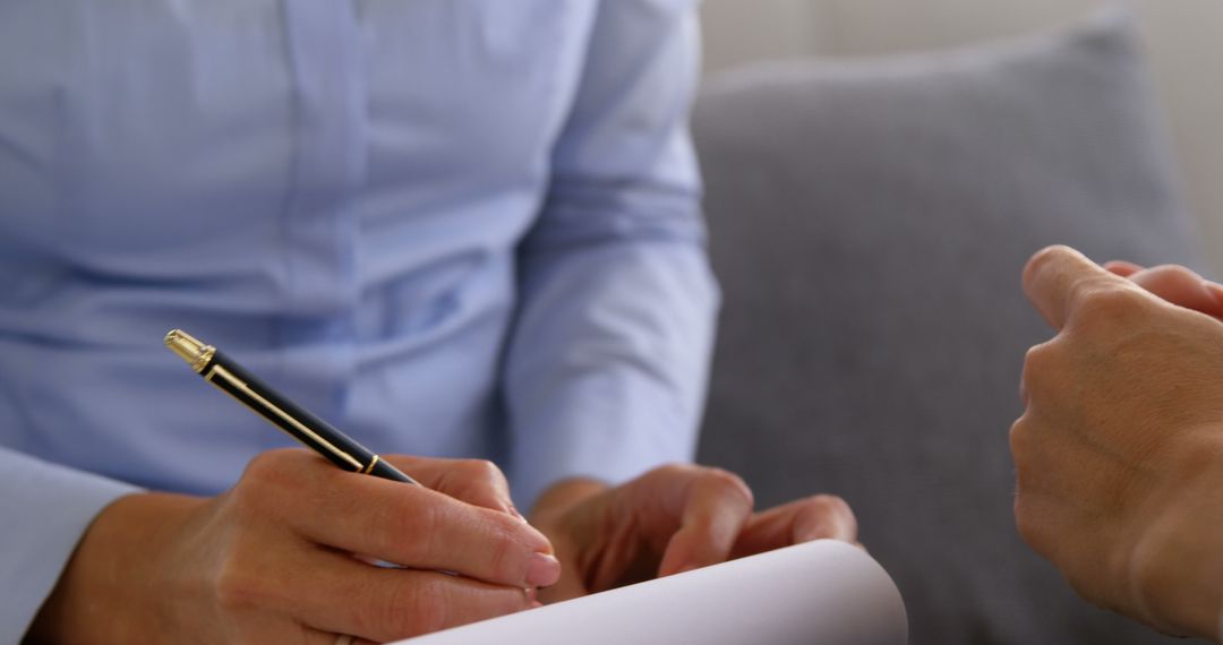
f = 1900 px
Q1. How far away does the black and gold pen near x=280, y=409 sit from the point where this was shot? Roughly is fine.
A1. About 51 cm.

